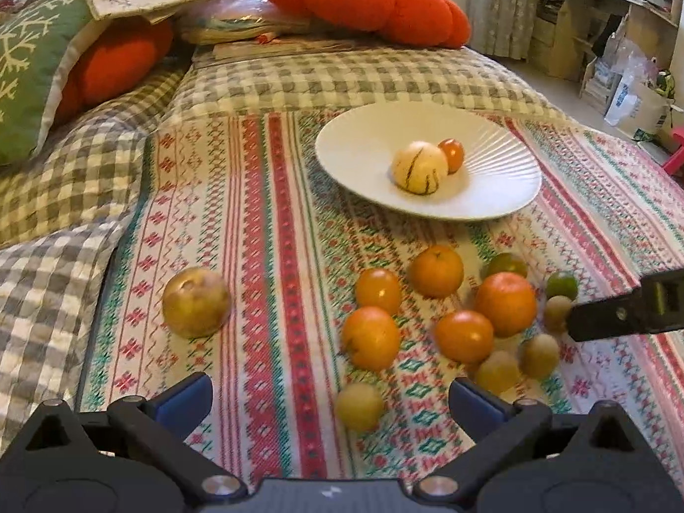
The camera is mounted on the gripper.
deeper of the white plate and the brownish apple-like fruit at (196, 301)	the white plate
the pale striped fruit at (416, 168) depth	30.2 cm
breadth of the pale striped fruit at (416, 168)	4.9 cm
